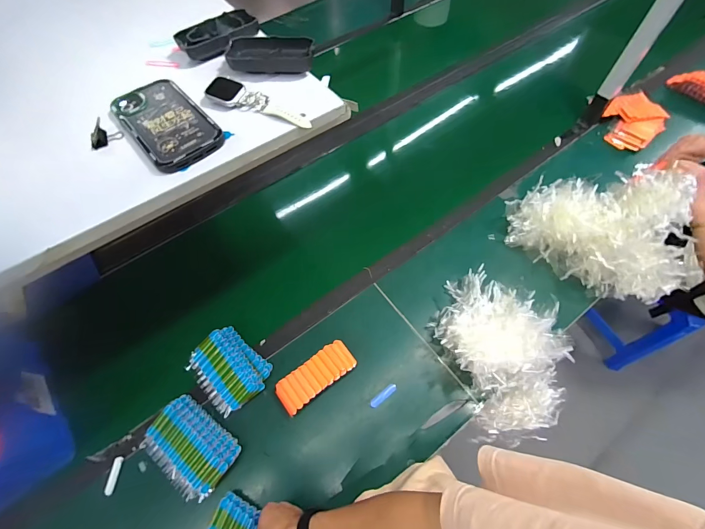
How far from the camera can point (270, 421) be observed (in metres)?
0.662

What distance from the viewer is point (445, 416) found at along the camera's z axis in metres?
0.647

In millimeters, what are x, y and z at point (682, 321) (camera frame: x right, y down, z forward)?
(1141, 198, 1110)

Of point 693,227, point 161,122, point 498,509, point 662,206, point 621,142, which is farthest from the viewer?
point 621,142

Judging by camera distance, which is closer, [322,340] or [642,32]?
[322,340]

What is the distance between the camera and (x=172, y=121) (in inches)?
14.68

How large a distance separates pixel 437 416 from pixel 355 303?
11.45 inches

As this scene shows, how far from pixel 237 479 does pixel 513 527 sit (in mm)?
541

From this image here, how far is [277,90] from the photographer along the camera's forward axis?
0.411 m

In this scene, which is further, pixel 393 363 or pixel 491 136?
pixel 491 136

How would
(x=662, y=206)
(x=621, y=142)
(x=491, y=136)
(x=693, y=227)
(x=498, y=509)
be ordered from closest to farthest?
(x=498, y=509) → (x=662, y=206) → (x=693, y=227) → (x=621, y=142) → (x=491, y=136)

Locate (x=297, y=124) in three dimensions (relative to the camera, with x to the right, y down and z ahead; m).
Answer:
(-0.064, -0.161, 0.371)

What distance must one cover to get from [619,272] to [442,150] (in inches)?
35.73

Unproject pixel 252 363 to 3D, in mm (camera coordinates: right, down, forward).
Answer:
(-213, 211, 689)

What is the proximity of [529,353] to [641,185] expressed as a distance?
0.442 m

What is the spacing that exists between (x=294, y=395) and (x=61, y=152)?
2.102 feet

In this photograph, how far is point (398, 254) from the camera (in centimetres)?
81.6

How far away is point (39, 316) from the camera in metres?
0.713

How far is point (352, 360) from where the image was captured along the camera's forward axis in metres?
0.677

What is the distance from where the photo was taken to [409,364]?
2.256ft

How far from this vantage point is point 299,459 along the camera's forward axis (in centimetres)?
63.4

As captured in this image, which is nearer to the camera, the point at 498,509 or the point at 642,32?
the point at 498,509

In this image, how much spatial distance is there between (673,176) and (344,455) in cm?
88.7
